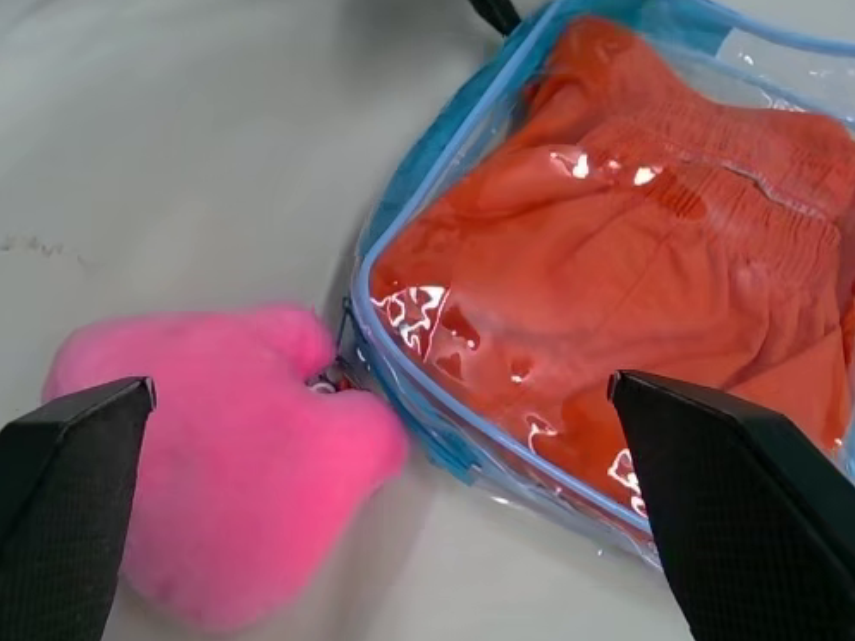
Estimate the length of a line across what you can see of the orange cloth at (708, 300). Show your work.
Actual size ≈ 15.3 cm
Opposite edges: (491, 154), (853, 399)
Size in the image = √((853 − 491)² + (399 − 154)²) = 437 px
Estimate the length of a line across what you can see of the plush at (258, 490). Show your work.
Actual size ≈ 8.1 cm
Opposite edges: (179, 313), (302, 588)
Size in the image = √((302 − 179)² + (588 − 313)²) = 301 px
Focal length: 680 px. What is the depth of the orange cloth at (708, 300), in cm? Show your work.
Distance from the camera = focal length × actual size ÷ size in the image = 680 × 15.3 ÷ 437 = 23.8 cm
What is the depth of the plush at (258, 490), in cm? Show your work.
Distance from the camera = focal length × actual size ÷ size in the image = 680 × 8.1 ÷ 301 = 18.3 cm
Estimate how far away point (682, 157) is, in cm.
26.1
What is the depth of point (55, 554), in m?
0.068
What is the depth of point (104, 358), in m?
0.176
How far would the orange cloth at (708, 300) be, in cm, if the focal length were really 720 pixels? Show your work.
Distance from the camera = focal length × actual size ÷ size in the image = 720 × 15.3 ÷ 437 = 25.2 cm
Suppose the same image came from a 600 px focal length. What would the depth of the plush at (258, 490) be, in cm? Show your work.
Distance from the camera = focal length × actual size ÷ size in the image = 600 × 8.1 ÷ 301 = 16.1 cm
